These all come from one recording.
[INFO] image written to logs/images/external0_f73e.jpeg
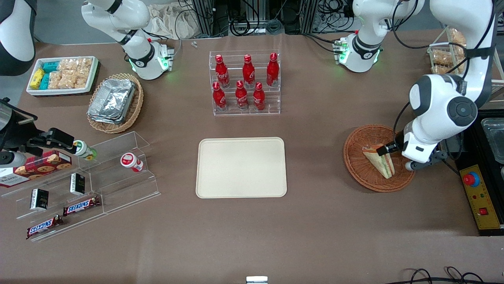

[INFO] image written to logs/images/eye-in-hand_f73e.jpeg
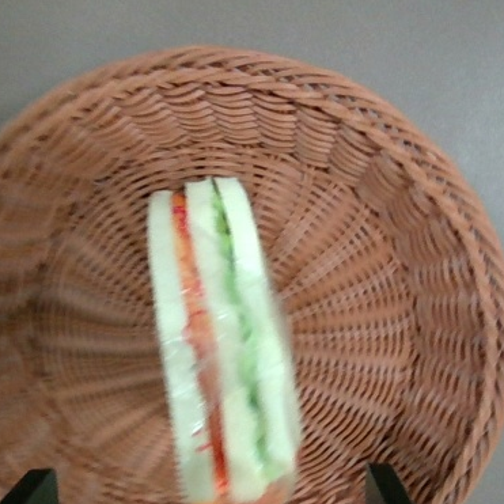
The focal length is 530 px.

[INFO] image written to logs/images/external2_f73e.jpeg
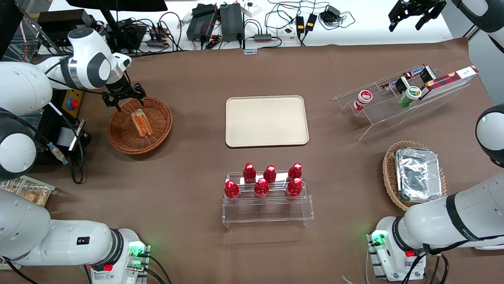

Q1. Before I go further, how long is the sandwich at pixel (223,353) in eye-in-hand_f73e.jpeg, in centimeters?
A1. 14.0 centimeters

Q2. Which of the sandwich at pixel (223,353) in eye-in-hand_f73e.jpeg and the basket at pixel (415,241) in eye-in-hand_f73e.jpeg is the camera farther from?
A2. the basket

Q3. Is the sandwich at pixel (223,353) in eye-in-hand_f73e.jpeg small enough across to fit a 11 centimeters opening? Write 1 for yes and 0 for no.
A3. 1

